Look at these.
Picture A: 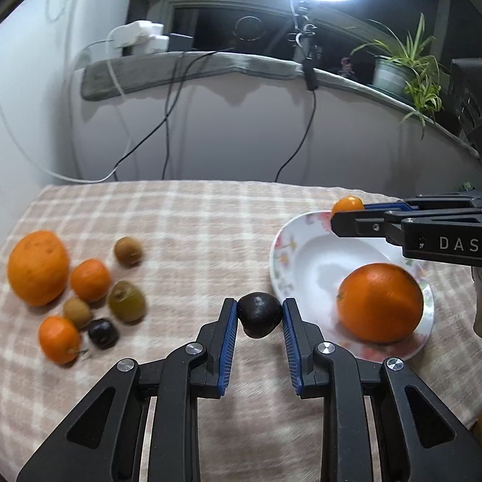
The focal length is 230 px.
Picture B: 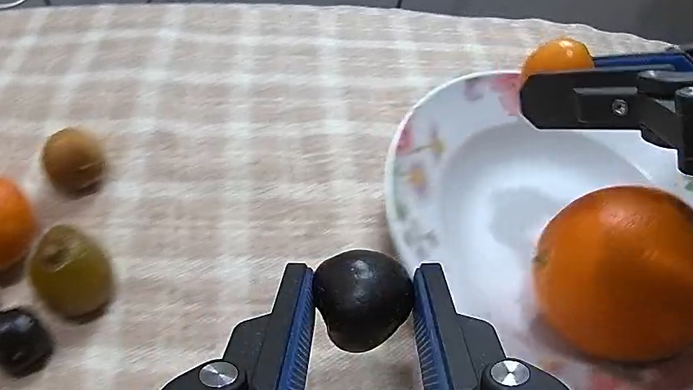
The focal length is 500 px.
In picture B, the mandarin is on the right.
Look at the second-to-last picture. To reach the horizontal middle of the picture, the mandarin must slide left.
